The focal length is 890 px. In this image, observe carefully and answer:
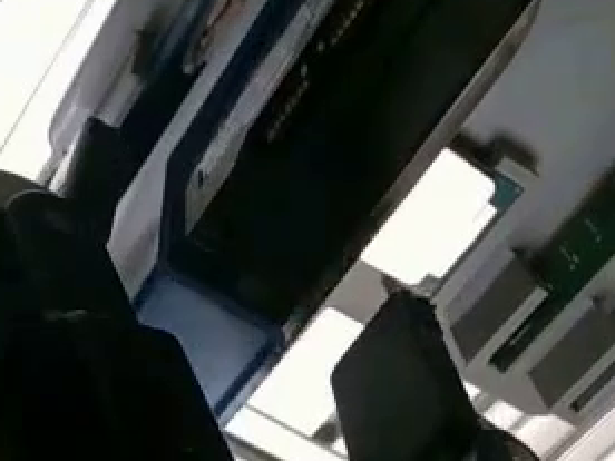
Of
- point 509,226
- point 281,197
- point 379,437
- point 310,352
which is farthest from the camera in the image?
point 310,352

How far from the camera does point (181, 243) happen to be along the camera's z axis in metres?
0.12

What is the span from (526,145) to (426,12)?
6.91 inches

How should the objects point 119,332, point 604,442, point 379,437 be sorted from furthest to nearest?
point 604,442 → point 379,437 → point 119,332

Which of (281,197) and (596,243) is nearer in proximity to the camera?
(281,197)

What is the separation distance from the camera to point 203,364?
0.12m

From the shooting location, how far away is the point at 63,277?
103 mm

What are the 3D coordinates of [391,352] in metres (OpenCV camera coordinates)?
(0.013, 0.020, 0.145)

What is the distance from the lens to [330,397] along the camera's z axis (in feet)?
1.06

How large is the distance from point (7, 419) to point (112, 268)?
25 millimetres

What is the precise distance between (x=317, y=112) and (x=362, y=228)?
1.7cm

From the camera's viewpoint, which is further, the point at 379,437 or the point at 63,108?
the point at 63,108

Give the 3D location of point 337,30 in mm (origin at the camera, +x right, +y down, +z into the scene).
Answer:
(3, -24, 107)

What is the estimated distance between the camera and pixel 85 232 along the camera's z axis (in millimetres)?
115

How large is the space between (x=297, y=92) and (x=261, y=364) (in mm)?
38

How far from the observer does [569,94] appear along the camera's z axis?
268 mm

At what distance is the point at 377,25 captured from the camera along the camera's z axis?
0.11 metres

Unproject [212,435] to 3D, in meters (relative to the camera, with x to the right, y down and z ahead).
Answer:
(-0.009, 0.020, 0.087)

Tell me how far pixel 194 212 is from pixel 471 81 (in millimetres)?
39

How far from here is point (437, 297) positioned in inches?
11.37

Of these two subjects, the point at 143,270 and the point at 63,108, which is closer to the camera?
the point at 143,270

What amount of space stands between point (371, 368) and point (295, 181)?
47 mm

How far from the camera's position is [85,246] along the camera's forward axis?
11.2 cm
